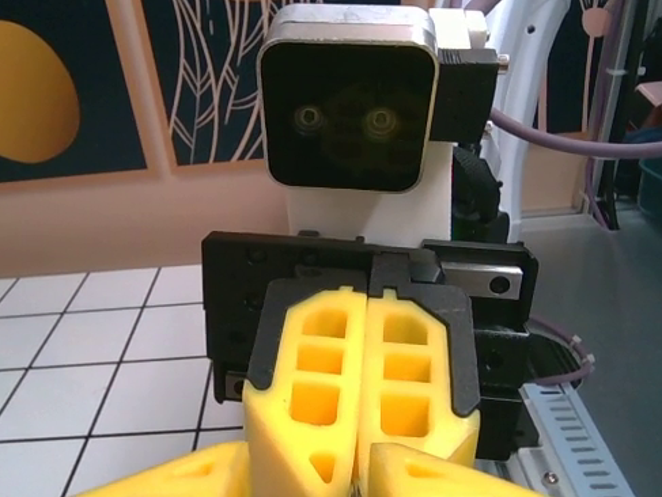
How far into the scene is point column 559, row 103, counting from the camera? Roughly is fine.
About 72 cm
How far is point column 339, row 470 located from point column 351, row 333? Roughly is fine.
About 4 cm
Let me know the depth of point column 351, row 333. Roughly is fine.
About 13 cm
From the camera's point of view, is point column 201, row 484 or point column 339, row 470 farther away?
Point column 339, row 470
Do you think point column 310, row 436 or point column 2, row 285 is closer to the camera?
Point column 310, row 436
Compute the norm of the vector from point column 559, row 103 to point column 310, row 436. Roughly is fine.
About 72 cm
